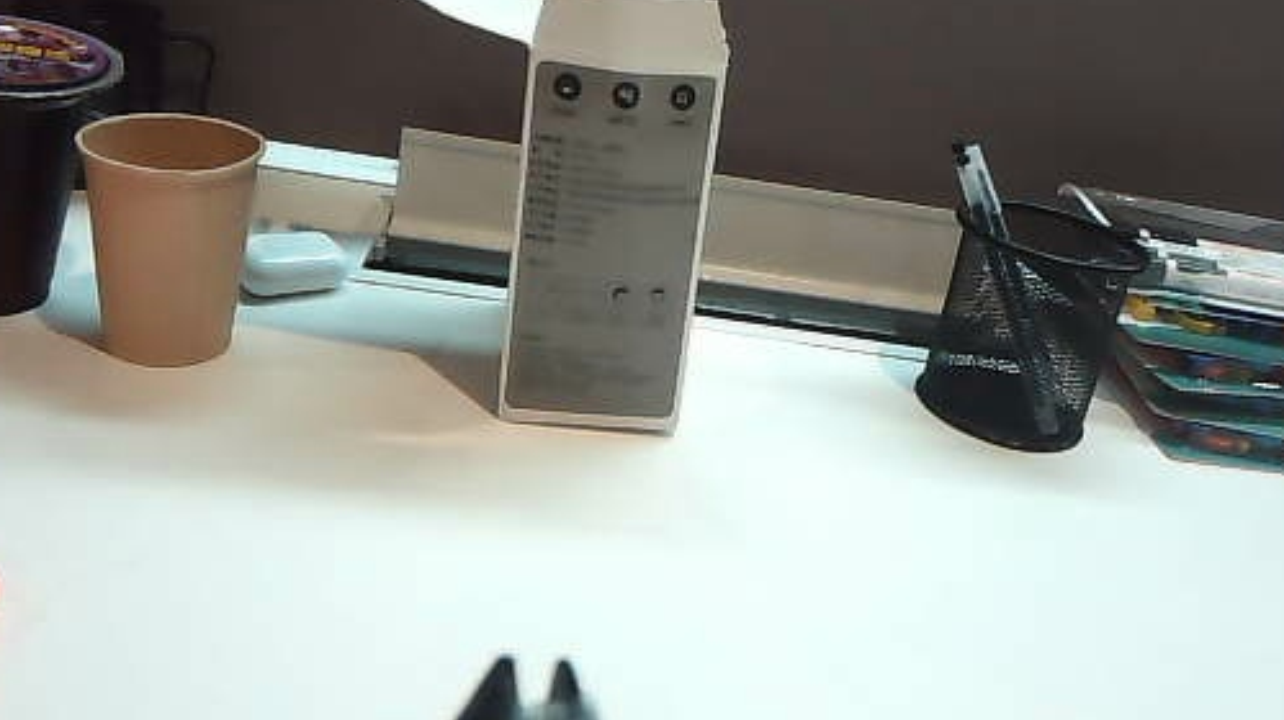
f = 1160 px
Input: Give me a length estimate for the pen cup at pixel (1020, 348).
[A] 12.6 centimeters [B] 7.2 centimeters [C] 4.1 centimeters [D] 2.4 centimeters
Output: A
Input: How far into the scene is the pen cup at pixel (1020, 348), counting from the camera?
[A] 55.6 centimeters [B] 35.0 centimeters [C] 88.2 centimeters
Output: A
